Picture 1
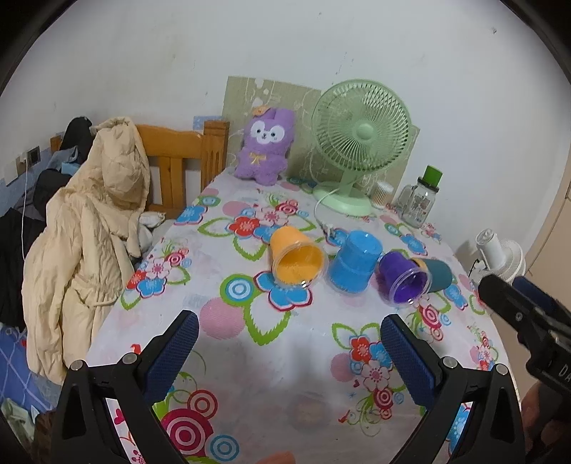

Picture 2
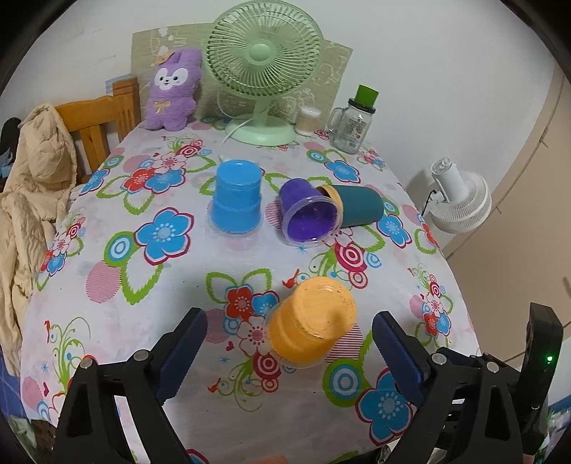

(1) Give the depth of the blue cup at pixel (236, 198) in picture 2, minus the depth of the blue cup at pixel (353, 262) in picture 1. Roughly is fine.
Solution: -5 cm
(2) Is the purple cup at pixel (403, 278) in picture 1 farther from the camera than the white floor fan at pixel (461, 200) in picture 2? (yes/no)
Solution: No
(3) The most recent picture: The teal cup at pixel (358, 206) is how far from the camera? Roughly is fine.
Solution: Approx. 30 cm
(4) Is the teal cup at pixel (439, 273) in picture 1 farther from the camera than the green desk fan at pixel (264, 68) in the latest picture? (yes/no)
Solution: Yes
